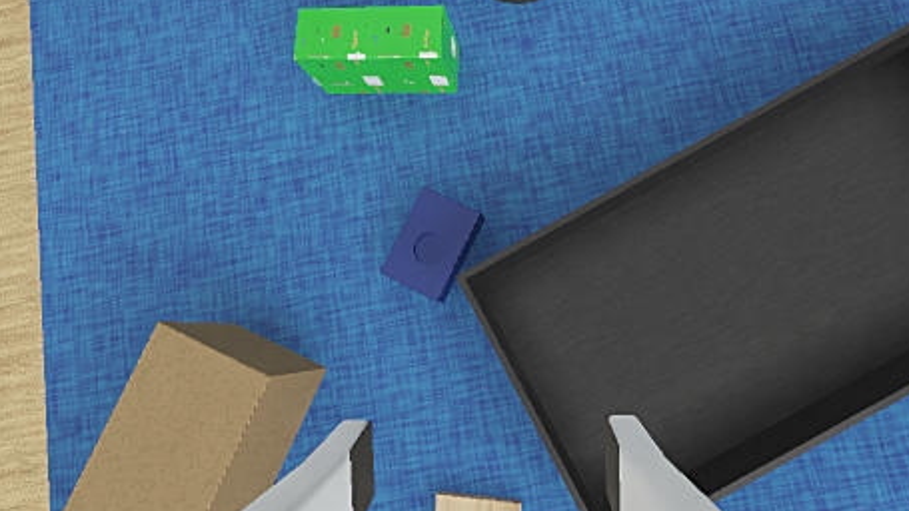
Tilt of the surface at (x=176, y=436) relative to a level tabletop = 0°
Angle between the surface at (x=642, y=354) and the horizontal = 0°
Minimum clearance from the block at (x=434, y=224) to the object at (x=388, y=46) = 8.3 cm
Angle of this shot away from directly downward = 13°
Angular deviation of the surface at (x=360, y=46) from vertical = 89°
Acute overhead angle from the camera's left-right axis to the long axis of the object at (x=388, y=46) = 3°
